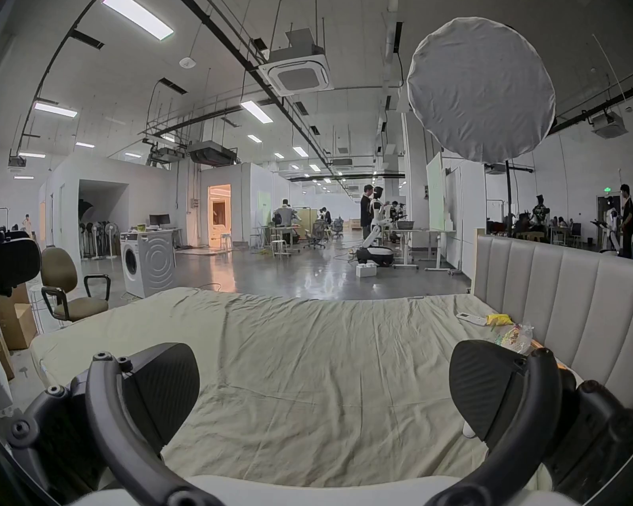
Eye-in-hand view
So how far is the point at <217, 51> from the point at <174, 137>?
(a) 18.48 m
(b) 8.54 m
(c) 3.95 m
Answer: c
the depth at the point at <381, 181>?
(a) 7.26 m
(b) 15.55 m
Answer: a
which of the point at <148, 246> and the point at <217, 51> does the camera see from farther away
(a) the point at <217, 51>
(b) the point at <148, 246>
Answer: a
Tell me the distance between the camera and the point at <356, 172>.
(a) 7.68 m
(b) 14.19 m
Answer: a
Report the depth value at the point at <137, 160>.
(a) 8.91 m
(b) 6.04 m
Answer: b
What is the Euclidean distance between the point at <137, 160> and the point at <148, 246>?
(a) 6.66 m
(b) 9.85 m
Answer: a
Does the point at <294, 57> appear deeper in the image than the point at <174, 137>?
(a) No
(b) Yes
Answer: a
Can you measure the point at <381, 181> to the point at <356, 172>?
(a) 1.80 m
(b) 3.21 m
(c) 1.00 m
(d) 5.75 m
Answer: c
